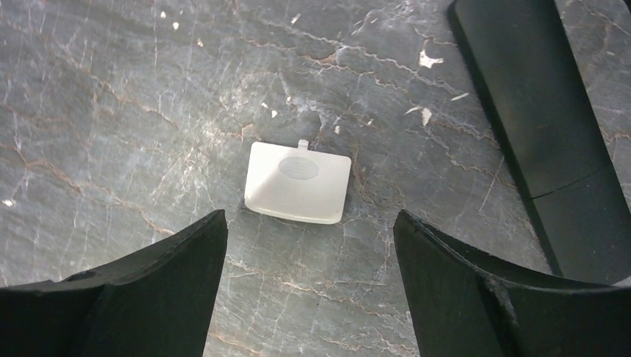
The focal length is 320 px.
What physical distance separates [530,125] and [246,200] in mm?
136

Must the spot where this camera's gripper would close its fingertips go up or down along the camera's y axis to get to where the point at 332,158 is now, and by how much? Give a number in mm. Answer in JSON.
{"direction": "up", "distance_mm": 27}

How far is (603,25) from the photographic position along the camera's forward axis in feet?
0.46

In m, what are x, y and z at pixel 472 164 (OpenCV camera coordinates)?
(0.077, -0.007, 0.155)

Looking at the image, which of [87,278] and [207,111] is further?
[207,111]

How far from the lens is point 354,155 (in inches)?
6.19

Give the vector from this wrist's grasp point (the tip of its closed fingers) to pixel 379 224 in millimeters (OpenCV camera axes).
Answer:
(35, 6, 14)

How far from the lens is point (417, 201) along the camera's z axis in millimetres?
160

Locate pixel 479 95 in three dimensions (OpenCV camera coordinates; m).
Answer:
(0.077, -0.039, 0.148)

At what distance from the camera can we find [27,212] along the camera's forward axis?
172 mm

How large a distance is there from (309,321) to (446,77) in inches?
5.64

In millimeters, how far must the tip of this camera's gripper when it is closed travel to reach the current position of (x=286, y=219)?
20

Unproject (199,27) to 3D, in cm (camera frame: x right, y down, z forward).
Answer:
(-5.3, -7.1, 14.9)

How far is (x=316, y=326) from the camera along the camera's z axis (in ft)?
0.58

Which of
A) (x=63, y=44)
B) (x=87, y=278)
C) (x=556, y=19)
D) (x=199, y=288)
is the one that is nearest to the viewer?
(x=87, y=278)

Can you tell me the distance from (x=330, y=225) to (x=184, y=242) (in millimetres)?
80

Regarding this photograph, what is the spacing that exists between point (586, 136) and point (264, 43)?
0.15 meters

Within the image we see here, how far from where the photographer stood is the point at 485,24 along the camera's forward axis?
13.3 cm

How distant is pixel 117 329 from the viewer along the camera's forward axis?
66mm

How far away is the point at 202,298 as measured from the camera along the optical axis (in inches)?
4.50

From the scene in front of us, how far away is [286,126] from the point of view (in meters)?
0.16

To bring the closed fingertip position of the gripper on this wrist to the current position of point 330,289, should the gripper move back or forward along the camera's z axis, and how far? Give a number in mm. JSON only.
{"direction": "forward", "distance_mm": 23}

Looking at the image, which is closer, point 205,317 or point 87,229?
point 205,317

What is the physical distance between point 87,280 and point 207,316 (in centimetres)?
6.1

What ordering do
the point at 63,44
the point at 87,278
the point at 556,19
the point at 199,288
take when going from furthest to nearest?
1. the point at 63,44
2. the point at 556,19
3. the point at 199,288
4. the point at 87,278

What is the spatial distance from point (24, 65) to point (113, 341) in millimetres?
162

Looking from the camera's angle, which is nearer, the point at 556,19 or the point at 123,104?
the point at 556,19
